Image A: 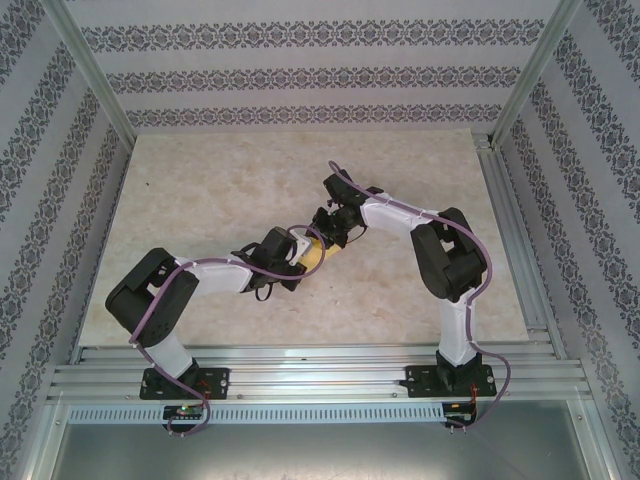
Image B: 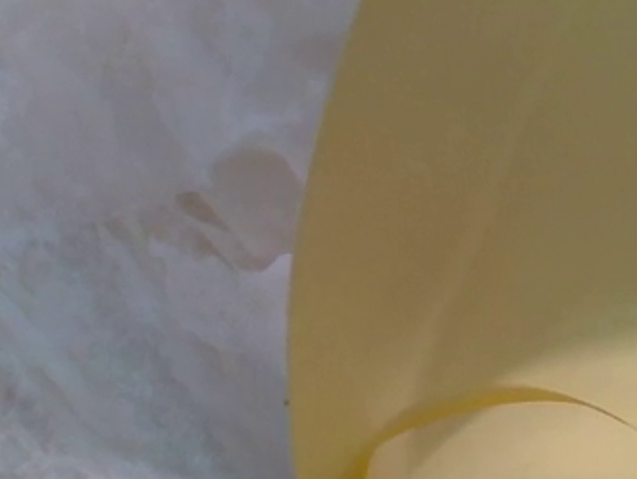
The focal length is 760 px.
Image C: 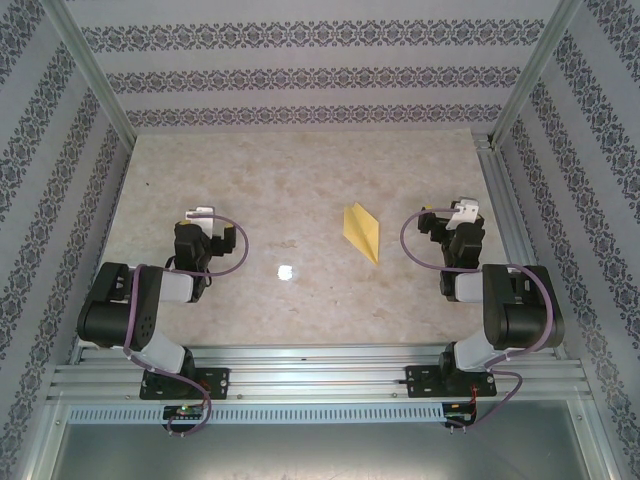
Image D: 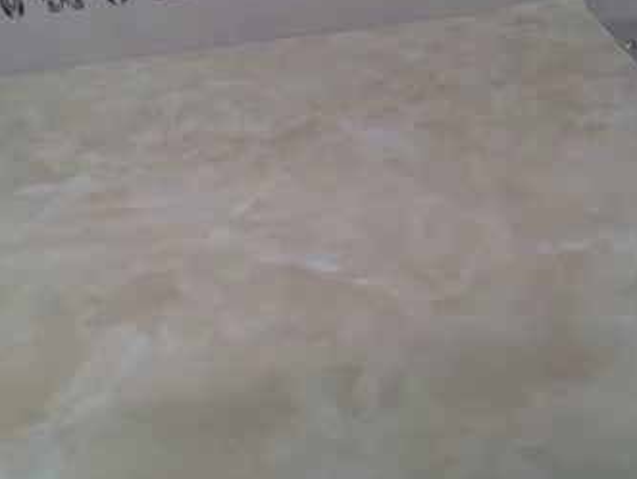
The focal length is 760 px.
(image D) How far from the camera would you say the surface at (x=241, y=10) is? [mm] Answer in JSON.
{"value_mm": 434}
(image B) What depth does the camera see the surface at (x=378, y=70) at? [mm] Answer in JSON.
{"value_mm": 108}
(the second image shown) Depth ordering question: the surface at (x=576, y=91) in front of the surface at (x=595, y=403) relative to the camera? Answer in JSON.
{"value": true}
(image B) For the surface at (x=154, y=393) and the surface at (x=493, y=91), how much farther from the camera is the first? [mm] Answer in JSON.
{"value_mm": 134}
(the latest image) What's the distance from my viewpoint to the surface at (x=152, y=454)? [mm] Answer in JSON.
{"value_mm": 242}
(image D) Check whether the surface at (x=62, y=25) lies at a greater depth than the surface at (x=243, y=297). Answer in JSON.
{"value": true}
